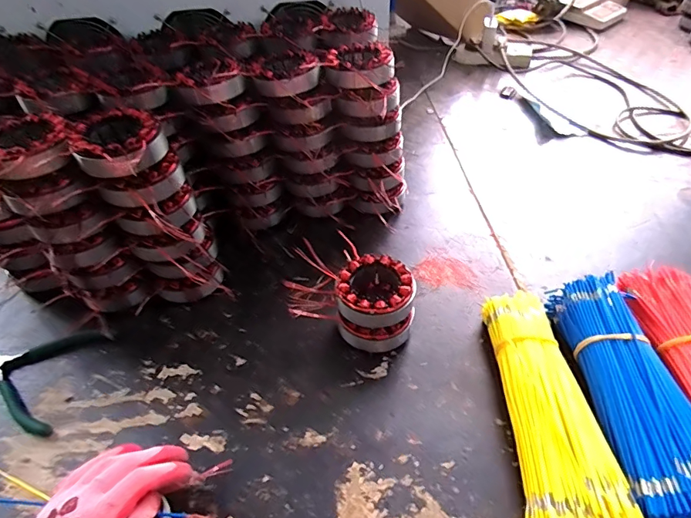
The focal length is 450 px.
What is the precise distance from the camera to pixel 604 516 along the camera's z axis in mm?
347

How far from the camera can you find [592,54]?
1.054 m

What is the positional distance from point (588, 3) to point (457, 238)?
0.979m

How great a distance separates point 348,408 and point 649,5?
1.462m

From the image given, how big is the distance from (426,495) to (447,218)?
15.51 inches

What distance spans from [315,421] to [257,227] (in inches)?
12.23

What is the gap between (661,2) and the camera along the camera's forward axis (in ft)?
4.064

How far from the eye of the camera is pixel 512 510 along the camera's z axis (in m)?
0.392

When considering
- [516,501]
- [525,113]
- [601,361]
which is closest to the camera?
[516,501]

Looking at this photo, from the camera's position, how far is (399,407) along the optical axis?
1.519 ft

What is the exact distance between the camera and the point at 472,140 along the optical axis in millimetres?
815

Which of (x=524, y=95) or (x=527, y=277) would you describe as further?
(x=524, y=95)

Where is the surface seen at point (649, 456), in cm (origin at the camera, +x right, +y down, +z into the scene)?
(26.2, 17.0, 38.0)

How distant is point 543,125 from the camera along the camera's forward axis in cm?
84.3

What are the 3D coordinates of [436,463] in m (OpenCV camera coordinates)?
(0.085, 0.193, 0.419)

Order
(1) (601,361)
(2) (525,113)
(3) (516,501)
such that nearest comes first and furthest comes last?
1. (3) (516,501)
2. (1) (601,361)
3. (2) (525,113)

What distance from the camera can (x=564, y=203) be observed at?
687 millimetres

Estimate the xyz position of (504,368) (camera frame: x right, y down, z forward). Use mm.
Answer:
(163, 113, 455)

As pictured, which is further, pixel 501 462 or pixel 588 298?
pixel 588 298

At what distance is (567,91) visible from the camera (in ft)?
3.089

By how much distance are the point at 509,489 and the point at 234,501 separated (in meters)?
0.249

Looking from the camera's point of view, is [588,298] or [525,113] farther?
[525,113]

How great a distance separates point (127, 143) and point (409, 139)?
52.8 centimetres
